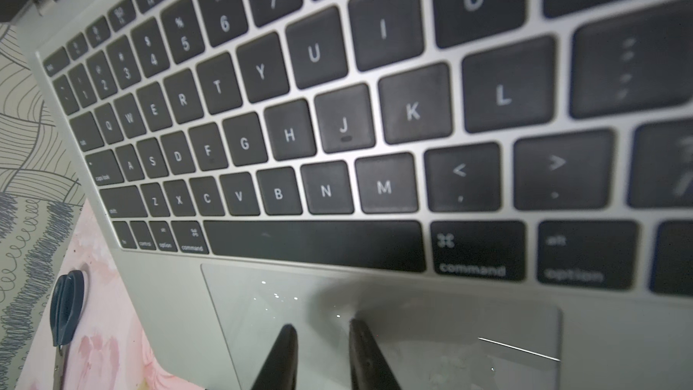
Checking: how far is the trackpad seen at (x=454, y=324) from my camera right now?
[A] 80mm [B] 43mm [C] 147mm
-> A
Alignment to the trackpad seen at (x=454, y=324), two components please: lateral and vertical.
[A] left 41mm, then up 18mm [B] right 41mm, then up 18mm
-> B
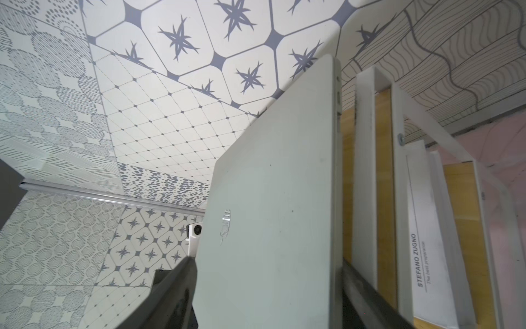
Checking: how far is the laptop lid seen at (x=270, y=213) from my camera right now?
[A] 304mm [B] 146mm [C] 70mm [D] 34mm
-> B
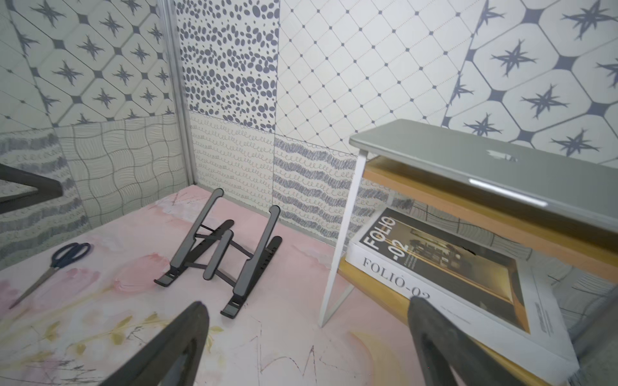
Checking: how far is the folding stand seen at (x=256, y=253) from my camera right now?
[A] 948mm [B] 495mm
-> B
